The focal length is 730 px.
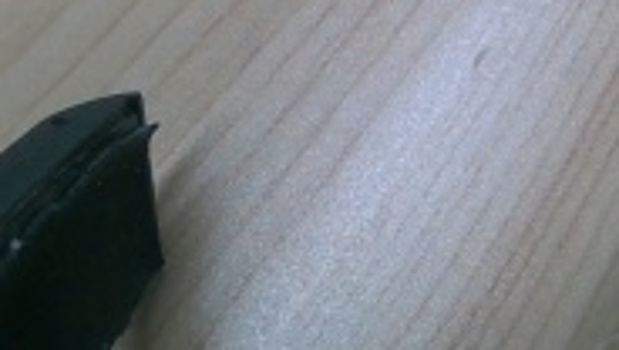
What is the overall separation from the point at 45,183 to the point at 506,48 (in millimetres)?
72

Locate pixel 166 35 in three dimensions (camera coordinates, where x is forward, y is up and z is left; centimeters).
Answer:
(12.2, 2.3, 2.3)

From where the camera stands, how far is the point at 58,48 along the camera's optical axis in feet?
0.405

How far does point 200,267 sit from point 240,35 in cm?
3.8

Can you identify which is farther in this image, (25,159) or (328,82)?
(328,82)

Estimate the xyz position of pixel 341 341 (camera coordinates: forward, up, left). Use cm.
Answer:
(10.2, -2.2, -0.5)

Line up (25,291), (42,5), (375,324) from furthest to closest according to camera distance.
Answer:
(42,5) → (375,324) → (25,291)

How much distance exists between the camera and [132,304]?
0.320 feet

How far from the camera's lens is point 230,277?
0.351 ft

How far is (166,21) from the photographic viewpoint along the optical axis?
0.123m

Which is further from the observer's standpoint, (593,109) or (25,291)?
(593,109)

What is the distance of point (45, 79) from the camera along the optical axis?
4.80 inches

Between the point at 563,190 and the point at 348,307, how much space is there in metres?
0.035

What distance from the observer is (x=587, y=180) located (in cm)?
10.5

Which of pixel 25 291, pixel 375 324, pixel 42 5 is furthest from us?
pixel 42 5

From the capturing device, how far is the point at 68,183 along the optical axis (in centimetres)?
7.6

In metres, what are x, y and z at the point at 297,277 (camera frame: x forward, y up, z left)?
(0.106, -0.014, 0.001)

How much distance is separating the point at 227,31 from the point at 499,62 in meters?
0.045

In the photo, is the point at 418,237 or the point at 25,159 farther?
the point at 418,237

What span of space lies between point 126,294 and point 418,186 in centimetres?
4.3

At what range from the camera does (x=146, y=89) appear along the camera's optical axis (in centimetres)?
11.9

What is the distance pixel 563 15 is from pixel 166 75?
6.5cm

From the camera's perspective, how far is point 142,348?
4.15 inches
